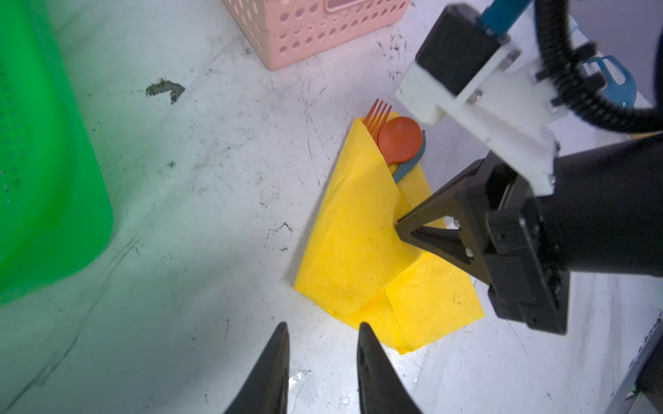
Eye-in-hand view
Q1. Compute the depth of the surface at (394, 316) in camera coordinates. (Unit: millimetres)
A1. 186 mm.

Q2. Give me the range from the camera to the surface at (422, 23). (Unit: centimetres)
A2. 30.5 cm from the camera.

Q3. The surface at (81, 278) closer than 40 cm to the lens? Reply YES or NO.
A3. YES

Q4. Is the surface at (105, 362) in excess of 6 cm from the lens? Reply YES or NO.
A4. YES

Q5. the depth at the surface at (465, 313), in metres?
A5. Its depth is about 0.192 m.

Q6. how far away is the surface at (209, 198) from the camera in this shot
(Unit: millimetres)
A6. It's 194 mm away.

